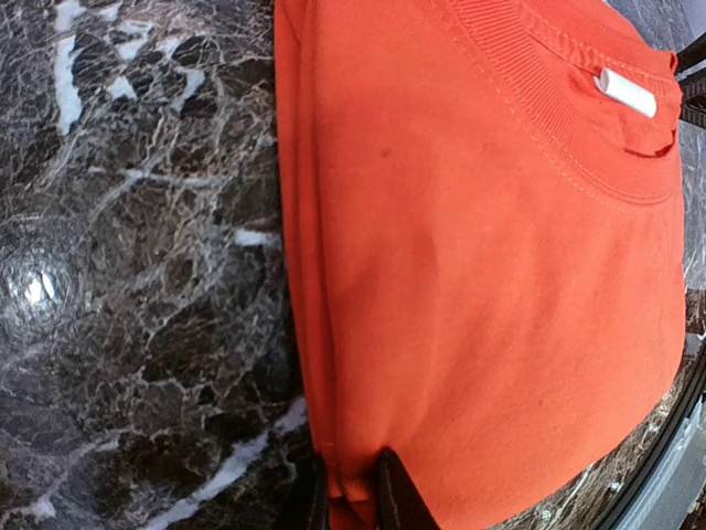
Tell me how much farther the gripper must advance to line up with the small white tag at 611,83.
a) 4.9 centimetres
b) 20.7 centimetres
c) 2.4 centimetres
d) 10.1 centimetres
a)
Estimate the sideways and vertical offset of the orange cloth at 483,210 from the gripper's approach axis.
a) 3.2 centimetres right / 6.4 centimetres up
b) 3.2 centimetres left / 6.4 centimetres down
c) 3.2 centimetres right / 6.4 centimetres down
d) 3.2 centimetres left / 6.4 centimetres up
a)
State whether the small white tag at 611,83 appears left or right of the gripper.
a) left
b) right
b)
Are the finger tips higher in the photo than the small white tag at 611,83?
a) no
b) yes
a)
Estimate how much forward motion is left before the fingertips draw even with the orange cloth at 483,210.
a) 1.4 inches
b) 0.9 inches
b)
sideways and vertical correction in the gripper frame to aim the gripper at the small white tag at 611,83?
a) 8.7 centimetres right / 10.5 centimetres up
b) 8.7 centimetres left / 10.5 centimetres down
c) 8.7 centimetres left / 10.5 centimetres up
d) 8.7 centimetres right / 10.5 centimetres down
a)
